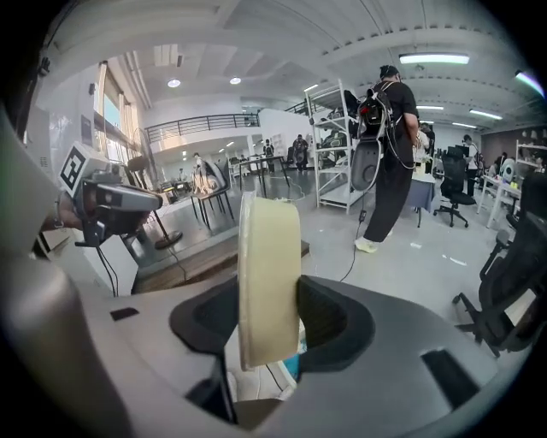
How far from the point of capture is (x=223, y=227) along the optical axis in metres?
1.554

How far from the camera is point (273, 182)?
3567 millimetres

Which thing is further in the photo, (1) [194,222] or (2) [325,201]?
(2) [325,201]

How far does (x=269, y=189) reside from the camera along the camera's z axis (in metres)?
2.907

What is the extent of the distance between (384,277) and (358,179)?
89.9 centimetres

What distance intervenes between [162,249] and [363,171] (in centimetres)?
232.1

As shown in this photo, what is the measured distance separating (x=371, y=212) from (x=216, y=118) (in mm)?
7052

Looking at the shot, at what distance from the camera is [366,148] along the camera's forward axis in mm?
926

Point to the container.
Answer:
(269, 281)

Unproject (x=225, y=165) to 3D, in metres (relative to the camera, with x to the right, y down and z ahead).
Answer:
(-0.607, -0.613, 1.510)

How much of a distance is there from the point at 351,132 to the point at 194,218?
2.784 metres

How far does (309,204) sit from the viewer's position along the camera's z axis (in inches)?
87.64

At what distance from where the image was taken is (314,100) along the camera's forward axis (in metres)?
1.609

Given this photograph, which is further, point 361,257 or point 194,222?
point 194,222

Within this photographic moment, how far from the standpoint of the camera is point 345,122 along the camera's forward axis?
137.8cm

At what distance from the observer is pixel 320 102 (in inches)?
65.43

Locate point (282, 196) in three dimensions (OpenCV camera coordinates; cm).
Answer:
(16.0, -32.6, 231.0)

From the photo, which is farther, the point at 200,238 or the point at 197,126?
the point at 197,126
